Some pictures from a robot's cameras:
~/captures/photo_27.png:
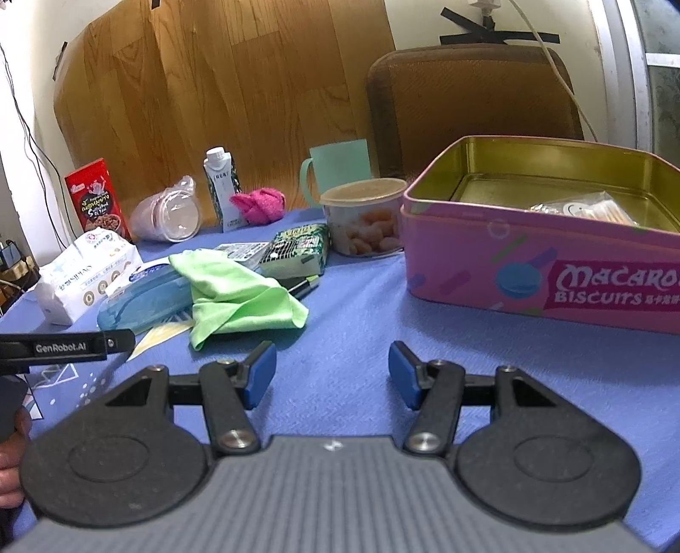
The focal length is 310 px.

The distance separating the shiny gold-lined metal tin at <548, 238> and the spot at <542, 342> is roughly fifty-nine millimetres.
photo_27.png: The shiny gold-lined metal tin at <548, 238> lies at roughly one hundred thirty-seven millimetres from the camera.
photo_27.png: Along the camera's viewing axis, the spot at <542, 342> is one hundred forty-seven millimetres out.
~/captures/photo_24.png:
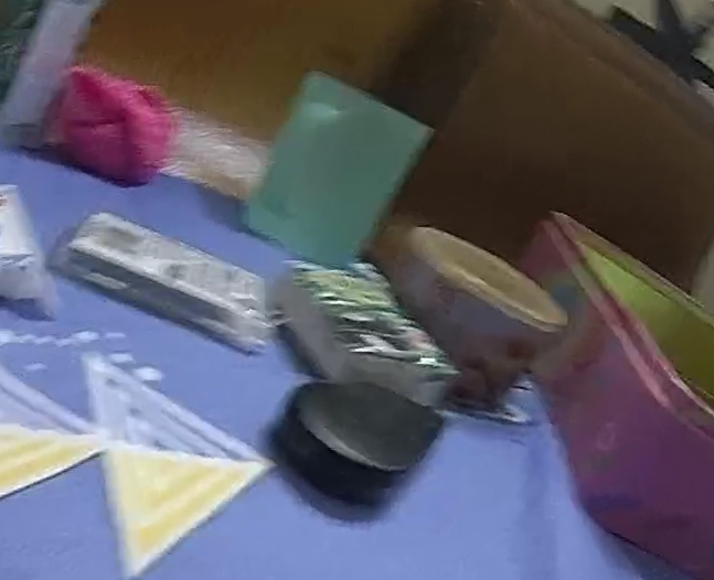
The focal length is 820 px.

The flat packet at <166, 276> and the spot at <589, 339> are two hundred twenty-two millimetres apart.
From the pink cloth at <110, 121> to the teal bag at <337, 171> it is one hundred twenty-seven millimetres.
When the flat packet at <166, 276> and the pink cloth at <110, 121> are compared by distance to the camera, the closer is the flat packet.
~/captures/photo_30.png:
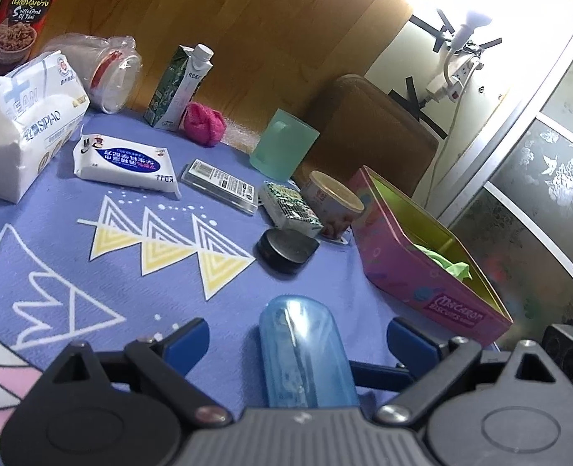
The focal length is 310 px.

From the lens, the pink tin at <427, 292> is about three hundred sixty millimetres away.
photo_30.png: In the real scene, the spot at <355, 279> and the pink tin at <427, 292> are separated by one hundred six millimetres, point to point.
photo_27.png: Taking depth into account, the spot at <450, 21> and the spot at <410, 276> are four hundred forty-seven millimetres apart.
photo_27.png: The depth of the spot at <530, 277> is one hundred fifty-five millimetres.
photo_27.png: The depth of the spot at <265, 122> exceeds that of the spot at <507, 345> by three hundred thirty-four millimetres.
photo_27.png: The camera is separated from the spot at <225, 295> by two hundred nineteen millimetres.
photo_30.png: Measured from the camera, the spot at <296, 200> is three hundred sixty-five millimetres away.
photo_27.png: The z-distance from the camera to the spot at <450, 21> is three hundred fifty-six millimetres.
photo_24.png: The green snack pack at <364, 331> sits three hundred twenty-seven millimetres from the camera.
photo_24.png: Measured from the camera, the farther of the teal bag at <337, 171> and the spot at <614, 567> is the teal bag at <337, 171>.
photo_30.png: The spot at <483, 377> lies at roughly seventy-six millimetres from the camera.
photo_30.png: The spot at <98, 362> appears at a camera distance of seventy-six millimetres.
